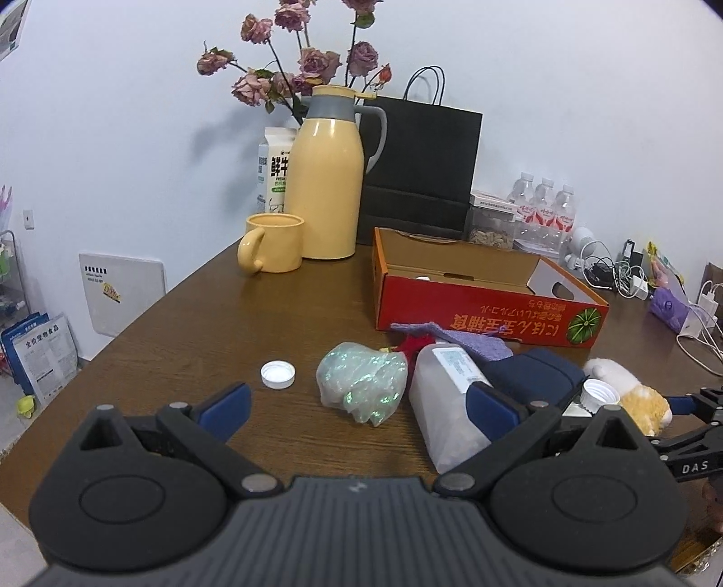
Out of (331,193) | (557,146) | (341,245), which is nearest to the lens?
(331,193)

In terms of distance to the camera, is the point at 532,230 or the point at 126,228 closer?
the point at 532,230

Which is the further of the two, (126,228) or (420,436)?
(126,228)

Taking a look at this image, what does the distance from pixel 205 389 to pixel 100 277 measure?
1.040 m

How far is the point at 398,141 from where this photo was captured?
64.3cm

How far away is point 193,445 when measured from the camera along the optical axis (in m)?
0.069

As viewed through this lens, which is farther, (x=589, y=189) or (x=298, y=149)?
(x=589, y=189)

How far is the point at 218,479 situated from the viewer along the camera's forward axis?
0.061m

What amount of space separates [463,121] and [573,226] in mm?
437

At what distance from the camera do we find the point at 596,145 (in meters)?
0.671

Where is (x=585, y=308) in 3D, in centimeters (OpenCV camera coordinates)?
(29.5, 0.9, 37.0)

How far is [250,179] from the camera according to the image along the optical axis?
795 mm

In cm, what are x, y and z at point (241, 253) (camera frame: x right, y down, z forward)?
(-16.5, -6.8, 45.1)

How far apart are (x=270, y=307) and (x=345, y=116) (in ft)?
1.157

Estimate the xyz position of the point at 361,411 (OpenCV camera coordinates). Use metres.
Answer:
(0.001, 0.077, 0.228)

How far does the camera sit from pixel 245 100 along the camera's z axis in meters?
0.515

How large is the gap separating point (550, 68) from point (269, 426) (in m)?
0.958

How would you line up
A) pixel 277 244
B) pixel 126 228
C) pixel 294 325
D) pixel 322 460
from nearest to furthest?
1. pixel 322 460
2. pixel 294 325
3. pixel 277 244
4. pixel 126 228

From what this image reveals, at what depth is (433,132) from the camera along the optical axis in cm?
62.4

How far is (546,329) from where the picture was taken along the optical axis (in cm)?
38.4

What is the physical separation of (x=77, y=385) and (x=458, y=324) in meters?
0.415

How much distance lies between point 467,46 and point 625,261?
28.28 inches

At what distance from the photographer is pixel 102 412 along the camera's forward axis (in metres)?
0.073
